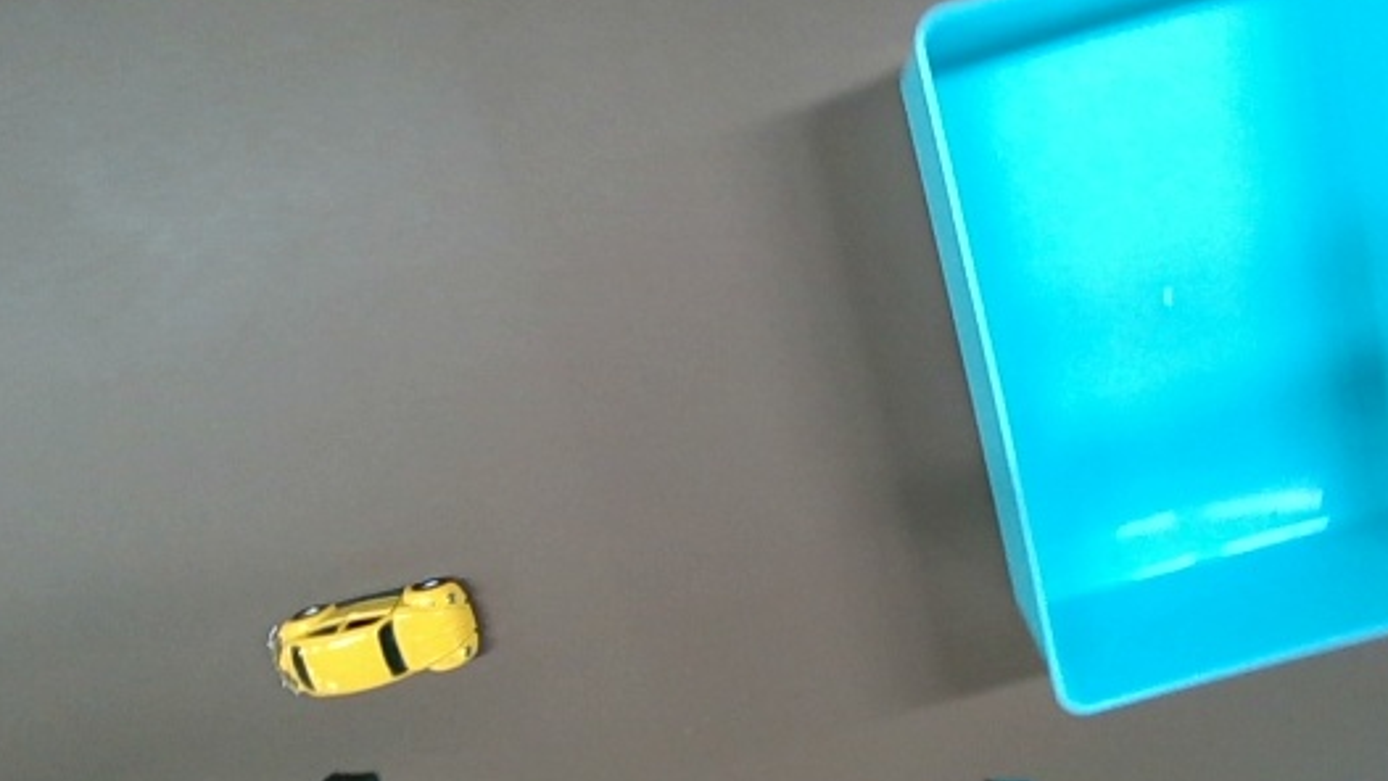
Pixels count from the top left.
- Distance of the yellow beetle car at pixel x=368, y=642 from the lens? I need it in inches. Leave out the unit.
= 21.1
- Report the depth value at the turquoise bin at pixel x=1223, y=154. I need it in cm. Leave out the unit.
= 52.3
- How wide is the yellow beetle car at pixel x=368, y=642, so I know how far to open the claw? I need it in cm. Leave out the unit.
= 4.7
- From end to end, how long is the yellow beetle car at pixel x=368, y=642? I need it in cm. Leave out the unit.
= 11.0
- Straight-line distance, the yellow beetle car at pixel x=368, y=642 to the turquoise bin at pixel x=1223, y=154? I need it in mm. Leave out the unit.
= 513
